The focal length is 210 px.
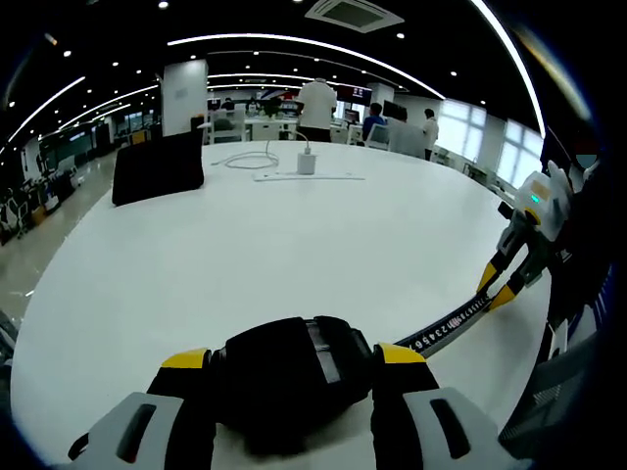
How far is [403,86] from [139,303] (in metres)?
7.307

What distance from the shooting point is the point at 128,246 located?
224 mm

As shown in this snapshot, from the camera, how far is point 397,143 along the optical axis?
1310mm

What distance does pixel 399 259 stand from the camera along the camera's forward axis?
0.828ft

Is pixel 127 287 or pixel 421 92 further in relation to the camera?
pixel 421 92

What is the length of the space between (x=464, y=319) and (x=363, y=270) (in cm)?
13.3

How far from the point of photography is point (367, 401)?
0.383ft

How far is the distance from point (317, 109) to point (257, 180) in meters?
2.346

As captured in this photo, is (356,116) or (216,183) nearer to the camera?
(216,183)

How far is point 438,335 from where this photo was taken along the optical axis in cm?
14.9

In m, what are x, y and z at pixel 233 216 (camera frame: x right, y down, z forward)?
(-0.105, -0.047, 0.303)

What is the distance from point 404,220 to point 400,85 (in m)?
6.968

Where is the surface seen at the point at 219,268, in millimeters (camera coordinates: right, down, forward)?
(-90, 23, 215)

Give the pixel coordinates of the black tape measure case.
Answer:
(294, 383)

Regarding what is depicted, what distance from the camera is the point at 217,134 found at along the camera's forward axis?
95.63 inches

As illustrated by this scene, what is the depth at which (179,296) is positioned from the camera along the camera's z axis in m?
0.178

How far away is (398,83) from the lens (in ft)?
14.088

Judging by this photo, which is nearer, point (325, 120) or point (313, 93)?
point (313, 93)
